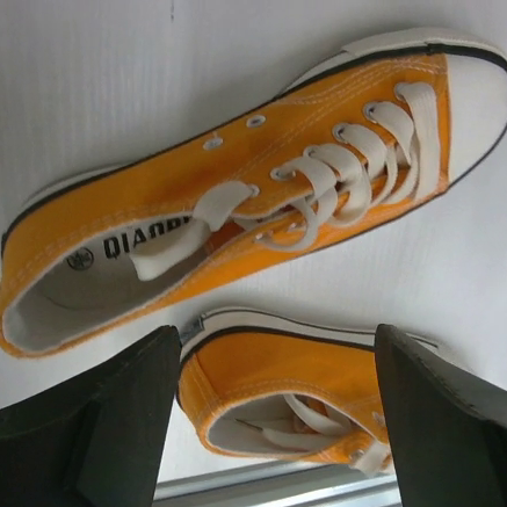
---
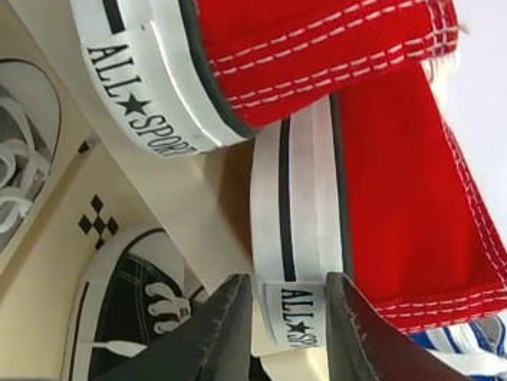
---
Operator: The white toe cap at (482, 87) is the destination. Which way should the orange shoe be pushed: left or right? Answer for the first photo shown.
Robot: Right
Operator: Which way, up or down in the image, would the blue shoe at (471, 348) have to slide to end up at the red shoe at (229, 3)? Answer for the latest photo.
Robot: Up
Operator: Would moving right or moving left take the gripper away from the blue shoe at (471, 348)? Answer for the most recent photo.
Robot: Left
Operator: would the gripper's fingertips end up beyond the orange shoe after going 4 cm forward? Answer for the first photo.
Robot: No
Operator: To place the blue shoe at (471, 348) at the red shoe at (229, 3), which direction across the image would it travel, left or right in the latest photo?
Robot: Left
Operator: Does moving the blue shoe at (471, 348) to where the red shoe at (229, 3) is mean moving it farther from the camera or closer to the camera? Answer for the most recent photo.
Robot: Closer
